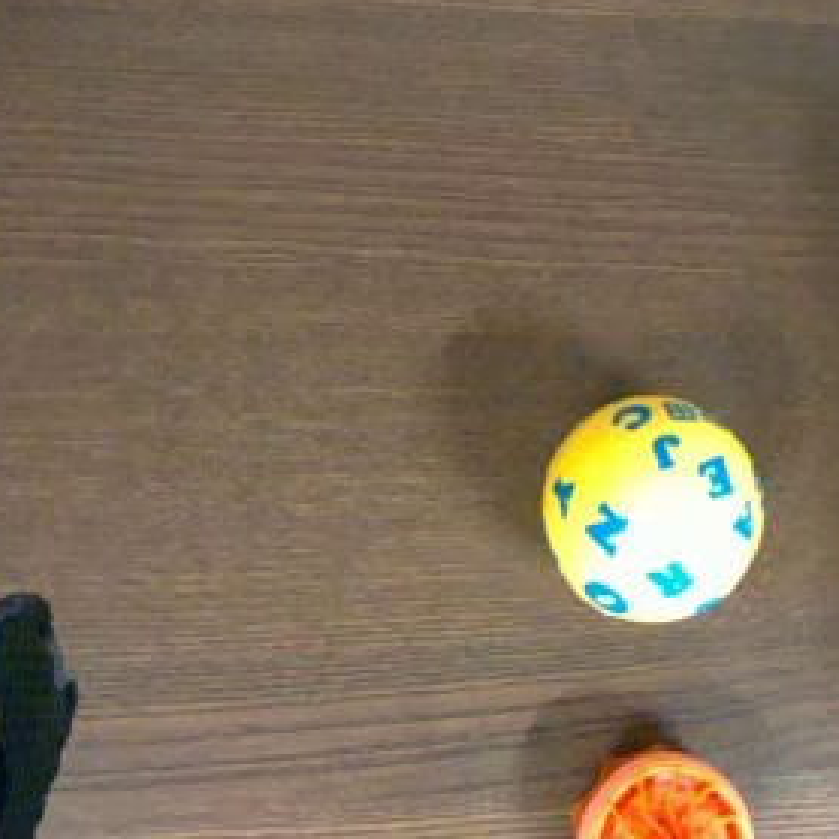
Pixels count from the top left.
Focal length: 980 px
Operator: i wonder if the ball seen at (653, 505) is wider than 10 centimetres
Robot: nope
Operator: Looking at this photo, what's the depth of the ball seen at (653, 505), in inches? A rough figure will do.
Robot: The camera is 11 inches from the ball seen at (653, 505).
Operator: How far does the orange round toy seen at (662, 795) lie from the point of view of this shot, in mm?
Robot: About 288 millimetres.
